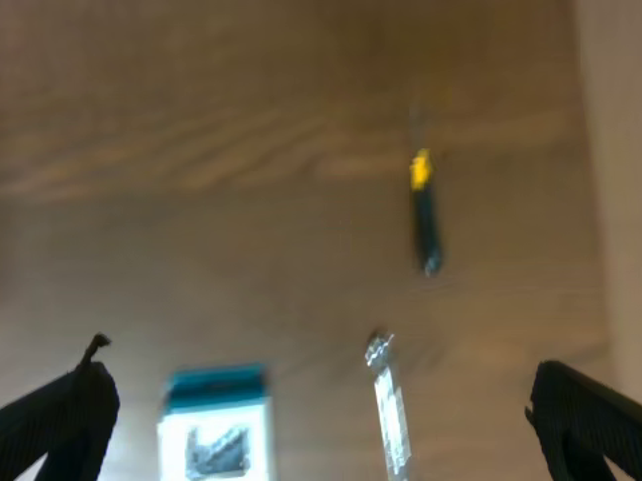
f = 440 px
For this image, determine the depth of the spot at pixel (88,94). Report lengths in cm.
Roughly 34.0 cm.
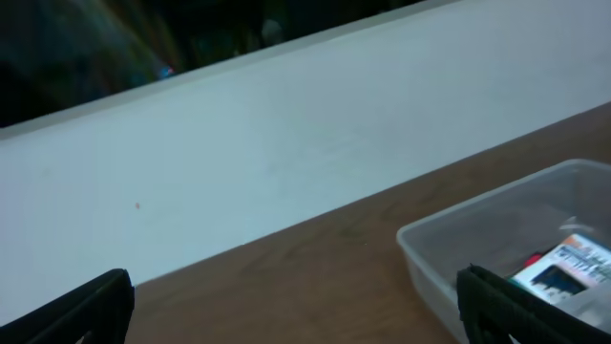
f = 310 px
For this image, determine the depth of the spot at pixel (495,103). Report lengths in cm.
Roughly 76.9 cm.
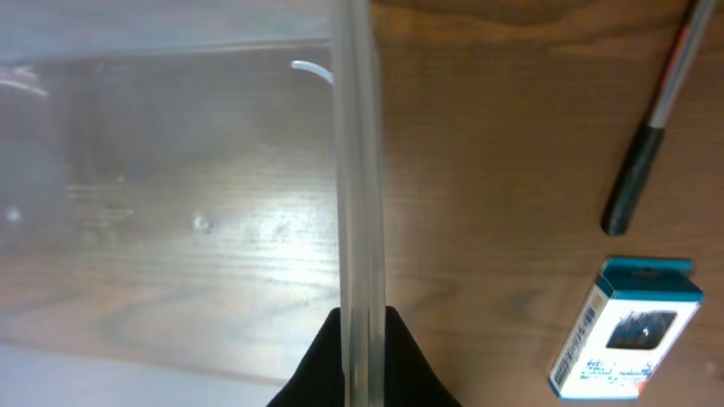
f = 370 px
For this image, determine the depth of the spot at pixel (565,242). Report lengths in cm.
Roughly 28.0 cm.
